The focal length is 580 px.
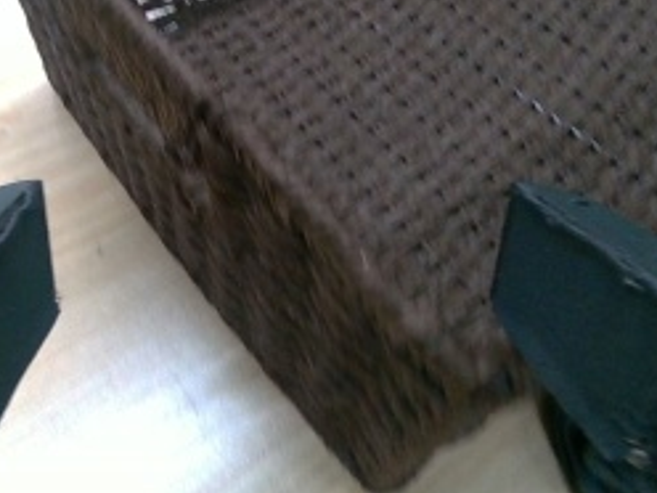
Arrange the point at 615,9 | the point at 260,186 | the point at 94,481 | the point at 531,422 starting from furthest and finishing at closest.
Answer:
the point at 615,9, the point at 531,422, the point at 94,481, the point at 260,186

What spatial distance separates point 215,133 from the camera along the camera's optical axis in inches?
5.16

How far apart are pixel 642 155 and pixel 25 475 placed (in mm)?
301

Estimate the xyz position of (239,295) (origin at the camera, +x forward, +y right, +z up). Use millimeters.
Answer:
(193, -31, -17)

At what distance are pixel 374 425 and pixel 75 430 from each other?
11.7 cm

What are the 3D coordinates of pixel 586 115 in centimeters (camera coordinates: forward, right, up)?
(30.5, 12.6, 6.6)

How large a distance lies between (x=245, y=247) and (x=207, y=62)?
176mm

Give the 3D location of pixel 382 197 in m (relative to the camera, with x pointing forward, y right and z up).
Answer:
(0.268, 0.023, 0.023)

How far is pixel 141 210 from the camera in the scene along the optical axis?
0.249 metres

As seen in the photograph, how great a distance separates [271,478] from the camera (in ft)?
0.673

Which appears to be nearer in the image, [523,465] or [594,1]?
[523,465]

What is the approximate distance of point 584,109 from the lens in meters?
0.307

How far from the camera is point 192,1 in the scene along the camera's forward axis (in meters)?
0.306

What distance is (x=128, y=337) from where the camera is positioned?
0.732 ft

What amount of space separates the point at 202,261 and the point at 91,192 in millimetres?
86

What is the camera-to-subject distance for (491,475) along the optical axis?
0.707 feet

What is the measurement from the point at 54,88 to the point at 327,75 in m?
0.144

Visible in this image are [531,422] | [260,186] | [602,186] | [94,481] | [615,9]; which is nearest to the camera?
[260,186]

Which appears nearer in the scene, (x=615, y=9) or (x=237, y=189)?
(x=237, y=189)

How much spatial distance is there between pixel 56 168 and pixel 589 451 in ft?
0.810

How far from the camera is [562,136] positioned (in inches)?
11.68

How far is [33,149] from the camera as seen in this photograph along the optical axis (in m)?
0.264

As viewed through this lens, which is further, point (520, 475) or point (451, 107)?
point (451, 107)
